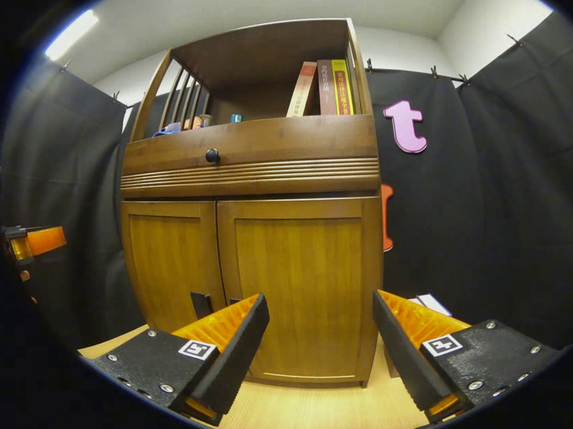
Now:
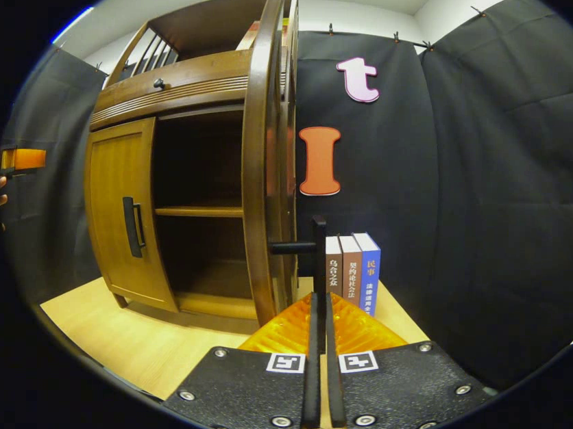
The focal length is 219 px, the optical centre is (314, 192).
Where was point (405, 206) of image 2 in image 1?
[453, 255]
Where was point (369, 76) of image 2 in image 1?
[415, 123]
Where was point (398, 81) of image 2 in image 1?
[442, 124]
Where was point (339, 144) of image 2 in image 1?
[392, 201]
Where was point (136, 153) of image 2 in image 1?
[196, 242]
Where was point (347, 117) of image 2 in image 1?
[398, 170]
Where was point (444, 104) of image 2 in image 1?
[487, 148]
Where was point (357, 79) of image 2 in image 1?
[405, 127]
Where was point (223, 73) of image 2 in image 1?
[300, 151]
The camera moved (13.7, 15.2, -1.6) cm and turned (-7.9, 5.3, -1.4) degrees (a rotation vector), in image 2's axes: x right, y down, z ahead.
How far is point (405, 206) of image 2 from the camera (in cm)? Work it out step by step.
In image 1: (453, 255)
Lens distortion: too large to triangulate
Depth ≈ 91.8 cm
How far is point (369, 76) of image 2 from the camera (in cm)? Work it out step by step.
In image 1: (415, 123)
Lens distortion: too large to triangulate
Depth ≈ 92.3 cm
